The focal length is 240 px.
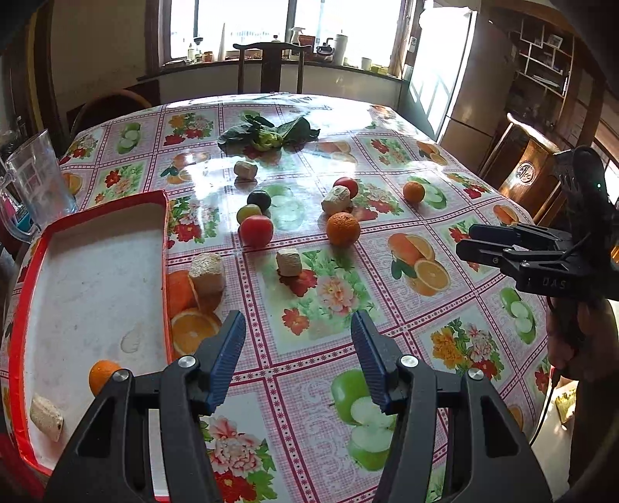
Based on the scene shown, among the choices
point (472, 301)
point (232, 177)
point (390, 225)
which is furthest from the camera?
point (232, 177)

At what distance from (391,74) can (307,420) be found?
6.782 ft

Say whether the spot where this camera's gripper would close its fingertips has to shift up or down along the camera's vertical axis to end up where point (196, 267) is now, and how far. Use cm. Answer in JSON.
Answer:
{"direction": "up", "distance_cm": 2.3}

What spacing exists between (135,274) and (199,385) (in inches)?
7.20

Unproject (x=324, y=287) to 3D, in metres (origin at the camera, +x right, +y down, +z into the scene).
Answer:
(0.025, 0.030, 0.215)

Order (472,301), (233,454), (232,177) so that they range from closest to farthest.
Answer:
(233,454), (472,301), (232,177)

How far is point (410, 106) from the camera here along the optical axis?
1379mm

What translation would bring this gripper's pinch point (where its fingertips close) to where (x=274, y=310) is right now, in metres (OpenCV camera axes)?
(-0.019, 0.012, 0.066)

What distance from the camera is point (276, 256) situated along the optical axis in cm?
21.5

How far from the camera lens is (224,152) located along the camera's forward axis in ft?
1.164

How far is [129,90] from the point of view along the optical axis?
38.79 inches

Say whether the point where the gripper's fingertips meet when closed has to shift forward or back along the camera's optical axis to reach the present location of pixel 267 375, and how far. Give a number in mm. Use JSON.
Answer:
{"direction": "forward", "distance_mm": 28}

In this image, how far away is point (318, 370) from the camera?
0.541 feet

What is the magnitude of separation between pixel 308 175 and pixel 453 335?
0.280m

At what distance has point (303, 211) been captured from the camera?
28.3 cm

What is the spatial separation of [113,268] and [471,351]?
0.377 metres

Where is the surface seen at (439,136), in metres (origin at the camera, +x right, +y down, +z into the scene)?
(0.900, -0.748, 1.182)

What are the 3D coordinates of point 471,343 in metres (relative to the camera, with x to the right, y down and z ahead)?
(0.178, 0.092, 0.183)

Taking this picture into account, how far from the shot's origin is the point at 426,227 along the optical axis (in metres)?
0.292

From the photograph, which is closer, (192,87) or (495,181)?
(495,181)

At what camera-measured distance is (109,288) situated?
0.182 m

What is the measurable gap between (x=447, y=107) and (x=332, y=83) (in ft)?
2.587

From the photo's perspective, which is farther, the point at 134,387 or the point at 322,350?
the point at 322,350

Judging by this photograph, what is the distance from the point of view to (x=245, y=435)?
5.01 inches

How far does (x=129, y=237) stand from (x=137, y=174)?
0.499 feet

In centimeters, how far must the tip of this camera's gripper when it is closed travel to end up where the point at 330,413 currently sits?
8.6
